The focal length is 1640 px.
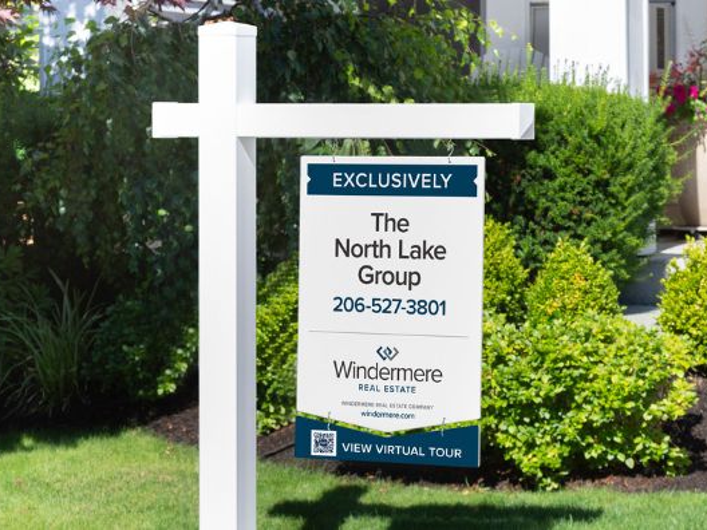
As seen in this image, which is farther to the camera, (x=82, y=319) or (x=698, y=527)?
(x=82, y=319)

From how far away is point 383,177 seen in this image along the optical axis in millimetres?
4094

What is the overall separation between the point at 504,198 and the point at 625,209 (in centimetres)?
60

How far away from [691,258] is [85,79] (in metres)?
2.76

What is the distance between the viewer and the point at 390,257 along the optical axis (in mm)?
4110

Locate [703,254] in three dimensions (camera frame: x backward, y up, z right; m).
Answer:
(-6.98, 0.04, 1.49)

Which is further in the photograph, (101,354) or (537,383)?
(101,354)

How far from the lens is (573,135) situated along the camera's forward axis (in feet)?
25.8

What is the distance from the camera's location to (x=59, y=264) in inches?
310

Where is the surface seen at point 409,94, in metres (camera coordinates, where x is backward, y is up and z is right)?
(-7.53, 0.78, 0.26)

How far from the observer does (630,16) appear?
854cm

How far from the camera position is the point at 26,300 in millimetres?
7512

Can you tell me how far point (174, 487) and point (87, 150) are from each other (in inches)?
75.9

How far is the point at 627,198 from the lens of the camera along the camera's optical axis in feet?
26.0

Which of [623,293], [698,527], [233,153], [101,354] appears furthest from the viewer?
[623,293]

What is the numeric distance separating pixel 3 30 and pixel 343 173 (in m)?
4.41

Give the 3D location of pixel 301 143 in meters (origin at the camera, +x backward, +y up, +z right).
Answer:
(-7.04, 0.52, -0.22)

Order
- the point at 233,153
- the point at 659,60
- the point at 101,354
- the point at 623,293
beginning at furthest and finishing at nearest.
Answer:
the point at 659,60, the point at 623,293, the point at 101,354, the point at 233,153

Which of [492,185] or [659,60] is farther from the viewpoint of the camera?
[659,60]

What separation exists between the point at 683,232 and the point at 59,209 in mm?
4192

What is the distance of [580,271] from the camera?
7.15 meters

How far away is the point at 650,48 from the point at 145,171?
4339 mm

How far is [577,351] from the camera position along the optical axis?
5662 mm
